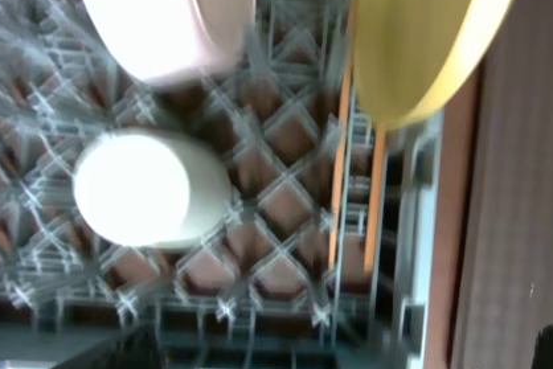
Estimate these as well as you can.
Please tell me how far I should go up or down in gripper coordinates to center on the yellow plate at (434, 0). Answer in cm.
7 up

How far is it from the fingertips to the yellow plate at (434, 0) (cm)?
21

